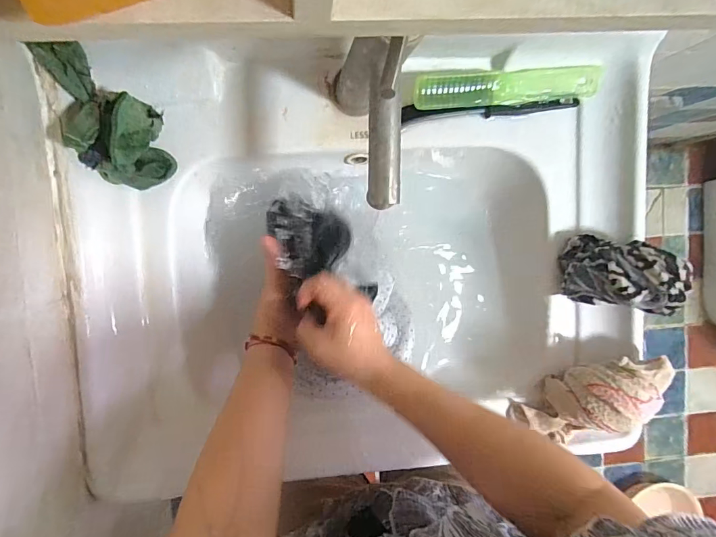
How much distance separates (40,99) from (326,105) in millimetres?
272

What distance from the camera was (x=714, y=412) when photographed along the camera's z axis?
143.8 centimetres

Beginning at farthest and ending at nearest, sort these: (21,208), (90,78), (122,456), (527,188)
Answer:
(527,188)
(122,456)
(90,78)
(21,208)

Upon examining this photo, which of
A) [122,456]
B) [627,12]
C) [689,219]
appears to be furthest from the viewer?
[689,219]

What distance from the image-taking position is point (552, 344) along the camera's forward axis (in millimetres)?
514

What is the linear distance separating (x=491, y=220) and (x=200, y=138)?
360mm

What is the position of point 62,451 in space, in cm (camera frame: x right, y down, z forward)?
(-27.4, 16.9, 36.7)

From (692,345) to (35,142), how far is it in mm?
1916

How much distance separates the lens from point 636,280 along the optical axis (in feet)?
1.433

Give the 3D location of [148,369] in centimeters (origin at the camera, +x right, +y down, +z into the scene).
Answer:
(-22.8, 11.0, 43.7)

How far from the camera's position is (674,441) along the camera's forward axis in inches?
58.60

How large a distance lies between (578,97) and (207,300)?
1.573 ft

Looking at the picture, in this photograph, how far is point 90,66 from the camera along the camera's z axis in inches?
14.94

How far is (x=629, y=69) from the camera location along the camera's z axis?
45.6 centimetres

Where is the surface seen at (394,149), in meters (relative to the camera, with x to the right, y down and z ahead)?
(0.027, -0.091, 0.322)

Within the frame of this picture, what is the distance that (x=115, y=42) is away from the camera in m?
0.379

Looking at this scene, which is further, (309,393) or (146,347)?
(309,393)

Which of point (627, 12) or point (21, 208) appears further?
point (21, 208)

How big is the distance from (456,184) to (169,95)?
0.348 m

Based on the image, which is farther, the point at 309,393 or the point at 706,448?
the point at 706,448

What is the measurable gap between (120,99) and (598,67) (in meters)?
0.485

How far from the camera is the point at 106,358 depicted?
41.2 cm

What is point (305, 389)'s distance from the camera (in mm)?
493
